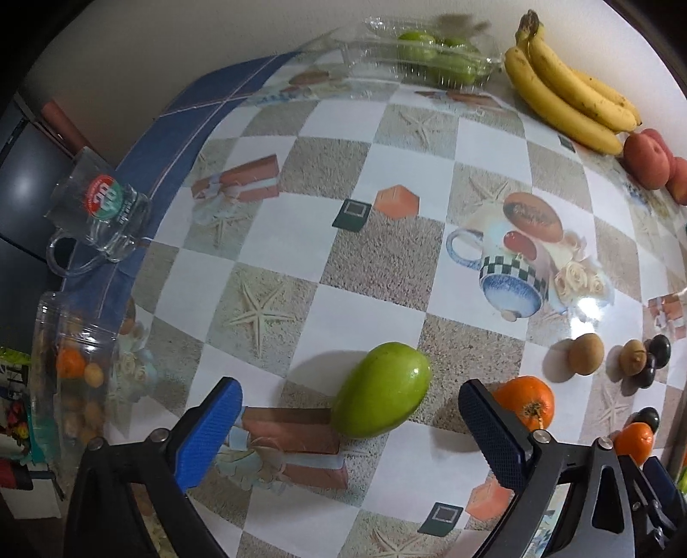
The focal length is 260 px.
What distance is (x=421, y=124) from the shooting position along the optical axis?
0.596ft

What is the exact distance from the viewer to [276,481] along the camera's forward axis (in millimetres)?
129

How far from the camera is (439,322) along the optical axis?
0.471 feet

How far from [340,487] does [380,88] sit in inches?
13.44

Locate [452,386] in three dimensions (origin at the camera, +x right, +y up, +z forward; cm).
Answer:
(5.8, -4.7, 13.3)

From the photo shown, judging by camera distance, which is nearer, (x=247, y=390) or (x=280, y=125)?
(x=247, y=390)

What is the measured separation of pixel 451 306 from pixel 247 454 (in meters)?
0.153

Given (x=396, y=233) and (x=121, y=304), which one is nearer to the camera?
(x=396, y=233)

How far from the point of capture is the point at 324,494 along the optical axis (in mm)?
124

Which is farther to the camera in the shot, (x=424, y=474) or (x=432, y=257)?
(x=432, y=257)

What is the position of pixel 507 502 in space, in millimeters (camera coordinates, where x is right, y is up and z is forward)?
(98, -123, 104)

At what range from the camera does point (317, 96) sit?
0.212 meters

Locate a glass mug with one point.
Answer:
[100,214]

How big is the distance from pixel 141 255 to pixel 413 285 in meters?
0.245

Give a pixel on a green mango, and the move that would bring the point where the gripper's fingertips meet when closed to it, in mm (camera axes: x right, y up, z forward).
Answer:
(381, 401), offset (15, -8, -24)

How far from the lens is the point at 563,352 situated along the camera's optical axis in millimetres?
125

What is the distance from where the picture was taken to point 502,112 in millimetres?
180

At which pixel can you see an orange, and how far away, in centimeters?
[526, 401], 9.8 centimeters

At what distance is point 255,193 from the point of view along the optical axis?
0.616 feet

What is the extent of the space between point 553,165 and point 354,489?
0.950 ft
